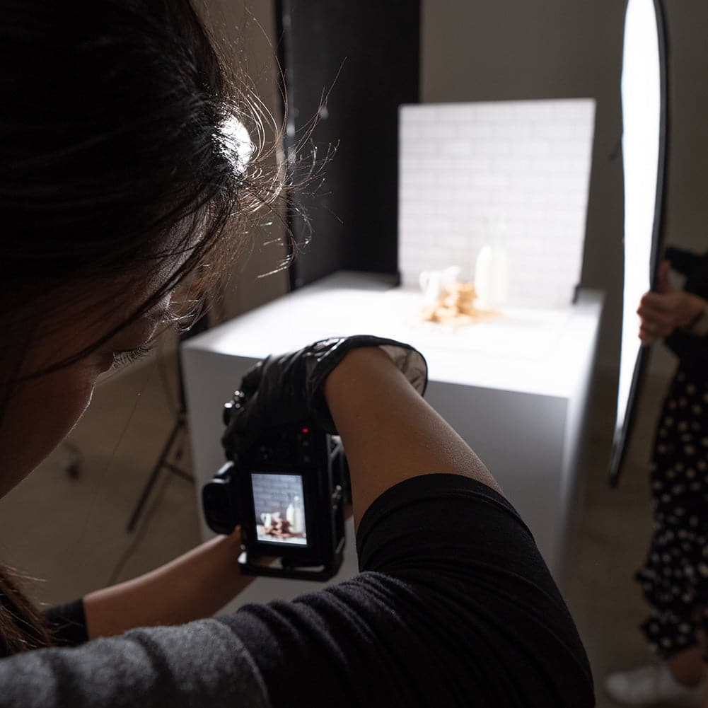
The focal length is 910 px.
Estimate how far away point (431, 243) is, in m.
3.20
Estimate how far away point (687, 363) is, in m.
2.41
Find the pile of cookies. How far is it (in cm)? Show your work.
Position in the image: (457, 306)
Endpoints: (423, 309), (498, 312)
Span in pixels = √((498 - 423)² + (312 - 309)²) = 75 px
True span ≈ 21.0 cm
Distance from the camera = focal length × true span / span in pixels = 910 × 21.0 / 75 = 254.8 cm
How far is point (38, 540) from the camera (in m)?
3.21
